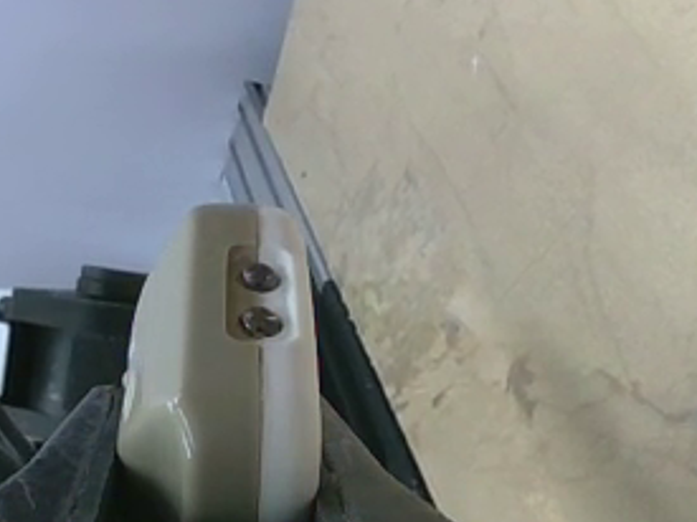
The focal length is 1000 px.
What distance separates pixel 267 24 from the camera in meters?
0.70

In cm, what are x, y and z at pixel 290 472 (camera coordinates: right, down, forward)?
(-0.6, 2.1, 10.1)

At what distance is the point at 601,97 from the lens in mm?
318

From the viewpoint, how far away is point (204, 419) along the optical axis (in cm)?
9.9

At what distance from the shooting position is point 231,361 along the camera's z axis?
106 mm

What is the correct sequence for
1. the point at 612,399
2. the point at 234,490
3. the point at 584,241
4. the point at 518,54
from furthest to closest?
the point at 518,54
the point at 584,241
the point at 612,399
the point at 234,490

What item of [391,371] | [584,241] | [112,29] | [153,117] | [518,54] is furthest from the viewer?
[153,117]

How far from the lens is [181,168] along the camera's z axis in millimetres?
749

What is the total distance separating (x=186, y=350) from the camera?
4.17 inches

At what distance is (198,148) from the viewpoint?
742 millimetres

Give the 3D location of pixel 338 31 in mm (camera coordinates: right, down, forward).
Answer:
(-7, -129, 569)

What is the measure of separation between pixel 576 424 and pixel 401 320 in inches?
5.45

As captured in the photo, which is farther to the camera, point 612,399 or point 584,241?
point 584,241

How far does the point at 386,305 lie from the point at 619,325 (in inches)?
6.72

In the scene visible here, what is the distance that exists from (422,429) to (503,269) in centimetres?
8.1

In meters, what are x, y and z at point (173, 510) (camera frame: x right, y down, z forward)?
(-0.018, 0.026, 0.101)

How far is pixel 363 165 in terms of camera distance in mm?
505

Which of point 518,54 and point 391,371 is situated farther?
point 391,371

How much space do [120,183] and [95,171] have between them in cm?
2.2

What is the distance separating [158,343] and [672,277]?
7.64 inches

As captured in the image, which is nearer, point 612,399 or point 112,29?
point 612,399

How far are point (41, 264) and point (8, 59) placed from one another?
0.567ft

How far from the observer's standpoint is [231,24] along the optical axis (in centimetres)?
69.4
